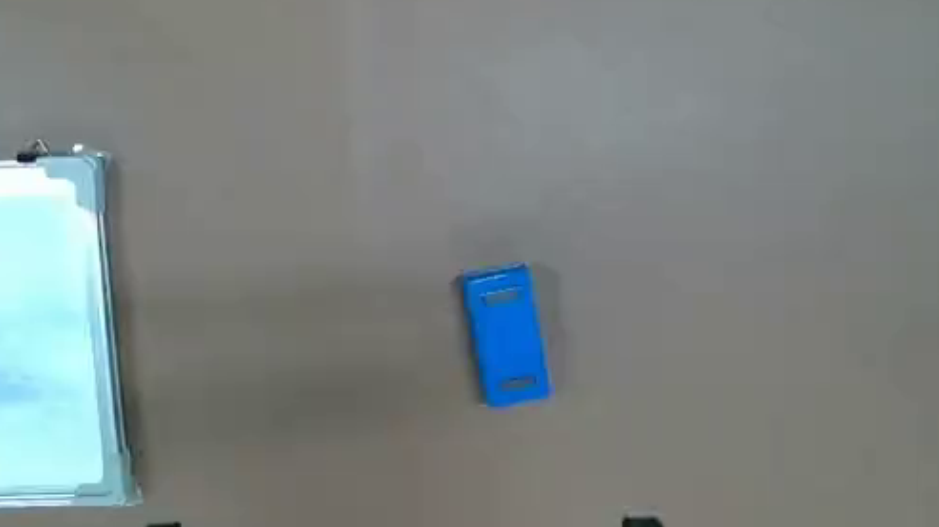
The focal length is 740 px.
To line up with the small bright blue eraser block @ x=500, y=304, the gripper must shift right.
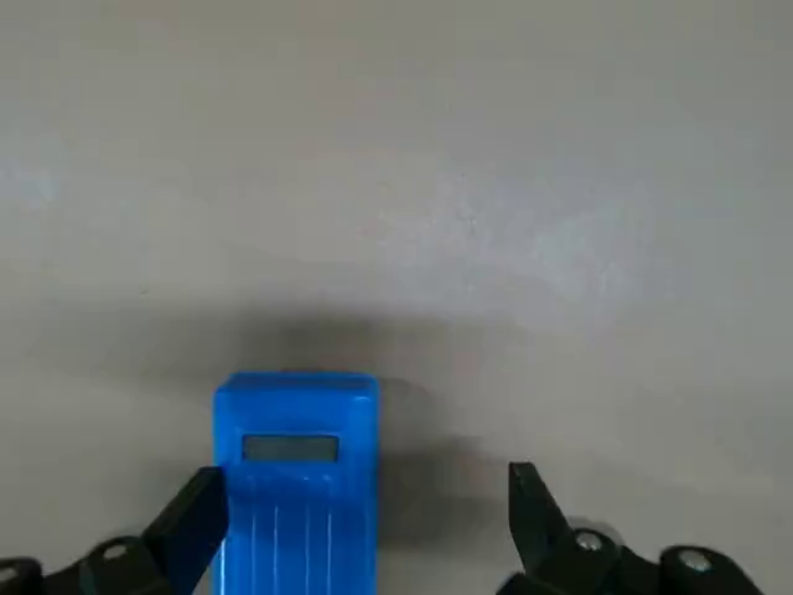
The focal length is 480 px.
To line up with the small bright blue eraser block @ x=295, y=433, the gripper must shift left.
